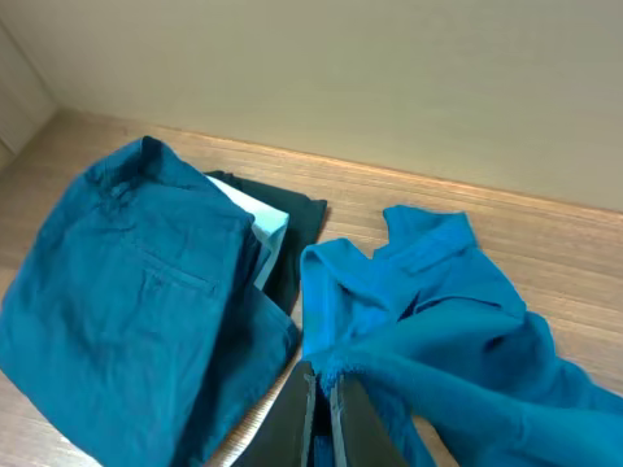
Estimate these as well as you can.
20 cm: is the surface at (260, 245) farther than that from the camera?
yes
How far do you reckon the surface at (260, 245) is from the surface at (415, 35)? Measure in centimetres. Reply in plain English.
roughly 26.4 cm
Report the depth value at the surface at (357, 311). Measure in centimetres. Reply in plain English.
The camera is 43.6 cm from the surface at (357, 311).
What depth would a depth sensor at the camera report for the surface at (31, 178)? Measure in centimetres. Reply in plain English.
The camera is 62.6 cm from the surface at (31, 178).
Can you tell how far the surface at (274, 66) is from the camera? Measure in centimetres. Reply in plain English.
49.6 cm or so.
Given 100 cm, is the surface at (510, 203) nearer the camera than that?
yes
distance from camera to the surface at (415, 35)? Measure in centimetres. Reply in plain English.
The surface at (415, 35) sits about 40.5 cm away.
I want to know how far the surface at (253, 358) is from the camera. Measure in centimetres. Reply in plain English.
42.2 cm or so.
